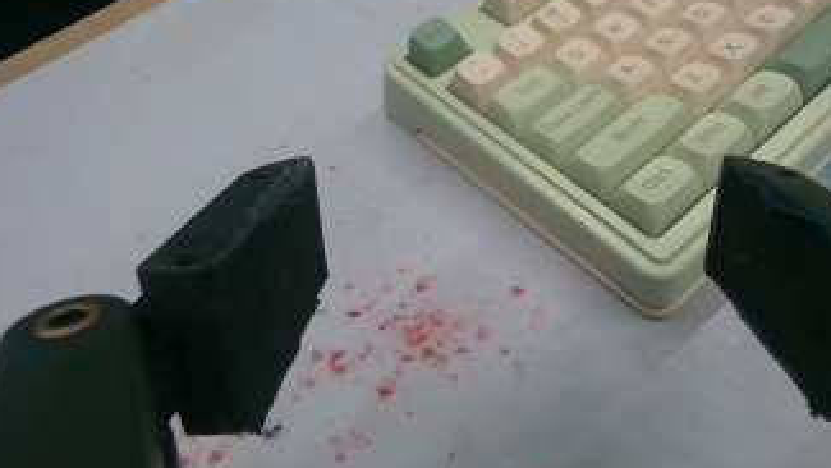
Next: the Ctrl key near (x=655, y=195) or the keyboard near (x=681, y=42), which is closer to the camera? The Ctrl key
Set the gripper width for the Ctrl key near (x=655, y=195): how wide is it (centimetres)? 2.2 cm
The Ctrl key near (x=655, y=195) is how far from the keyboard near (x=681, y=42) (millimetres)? 67 mm
